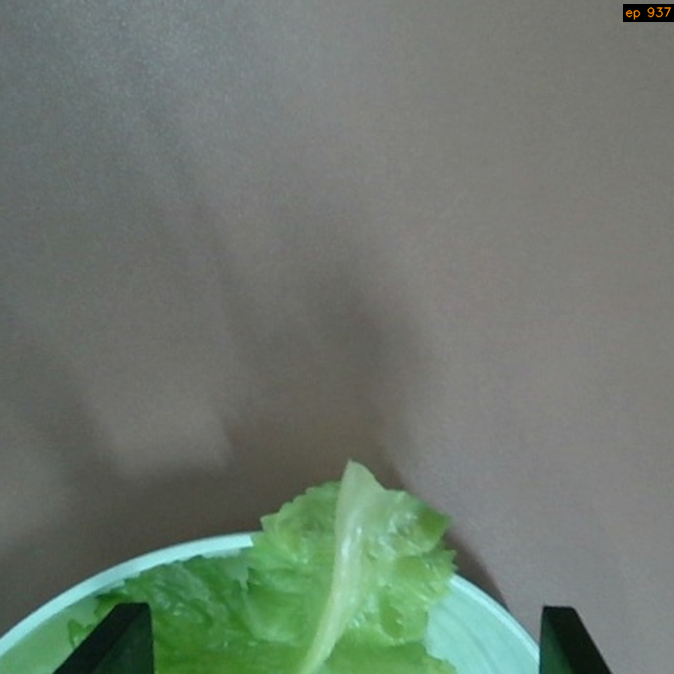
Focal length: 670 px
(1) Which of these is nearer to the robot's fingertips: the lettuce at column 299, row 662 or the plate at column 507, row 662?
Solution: The lettuce.
